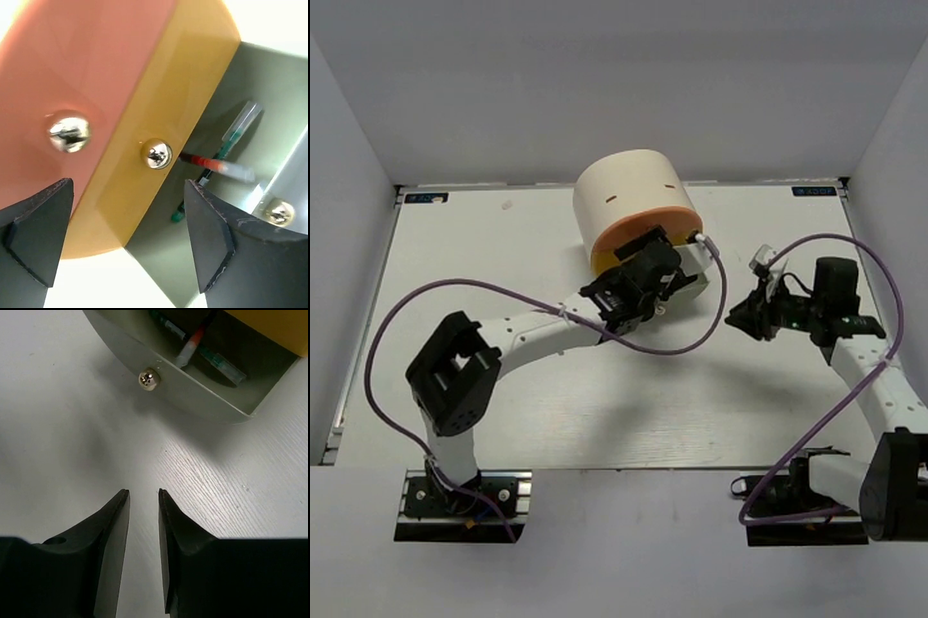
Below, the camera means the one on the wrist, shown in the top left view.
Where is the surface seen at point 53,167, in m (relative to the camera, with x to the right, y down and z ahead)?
(-0.058, 0.008, 0.141)

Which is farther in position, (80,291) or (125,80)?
(80,291)

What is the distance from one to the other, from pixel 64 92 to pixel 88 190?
72mm

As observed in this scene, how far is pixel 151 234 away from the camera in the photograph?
260 millimetres

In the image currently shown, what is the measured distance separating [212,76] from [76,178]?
12.5cm

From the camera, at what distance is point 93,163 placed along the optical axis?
159 mm

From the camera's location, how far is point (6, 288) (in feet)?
0.24

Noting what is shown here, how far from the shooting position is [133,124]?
6.50 inches

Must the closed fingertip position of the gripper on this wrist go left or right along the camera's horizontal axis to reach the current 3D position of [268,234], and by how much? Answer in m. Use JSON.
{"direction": "right", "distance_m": 0.047}

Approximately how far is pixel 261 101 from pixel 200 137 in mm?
66

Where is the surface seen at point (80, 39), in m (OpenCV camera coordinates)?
(-0.035, -0.054, 0.117)

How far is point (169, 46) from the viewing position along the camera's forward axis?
15.4 cm

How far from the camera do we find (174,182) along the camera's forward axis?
0.917 ft

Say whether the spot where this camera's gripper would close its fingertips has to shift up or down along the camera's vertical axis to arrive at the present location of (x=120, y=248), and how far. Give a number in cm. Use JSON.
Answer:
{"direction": "down", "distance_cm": 7.3}

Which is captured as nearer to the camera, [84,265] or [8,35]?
[8,35]

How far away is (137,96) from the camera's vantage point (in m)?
0.16

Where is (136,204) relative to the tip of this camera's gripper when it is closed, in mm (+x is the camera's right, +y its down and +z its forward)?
(1, 25, 68)

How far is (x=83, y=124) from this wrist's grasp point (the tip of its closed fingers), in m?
0.04

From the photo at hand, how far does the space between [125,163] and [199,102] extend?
0.247 feet

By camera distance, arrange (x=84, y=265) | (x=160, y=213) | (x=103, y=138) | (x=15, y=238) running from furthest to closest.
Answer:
(x=84, y=265) > (x=160, y=213) > (x=103, y=138) > (x=15, y=238)

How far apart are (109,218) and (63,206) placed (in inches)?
3.12

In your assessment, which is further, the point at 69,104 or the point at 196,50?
the point at 196,50

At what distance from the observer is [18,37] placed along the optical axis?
104 millimetres

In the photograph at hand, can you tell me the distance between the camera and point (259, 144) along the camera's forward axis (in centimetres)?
25.6

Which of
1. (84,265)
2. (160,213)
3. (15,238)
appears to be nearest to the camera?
(15,238)

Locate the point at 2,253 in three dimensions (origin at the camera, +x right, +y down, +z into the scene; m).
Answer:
(-0.045, 0.030, 0.071)

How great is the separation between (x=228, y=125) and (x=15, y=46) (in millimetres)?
201
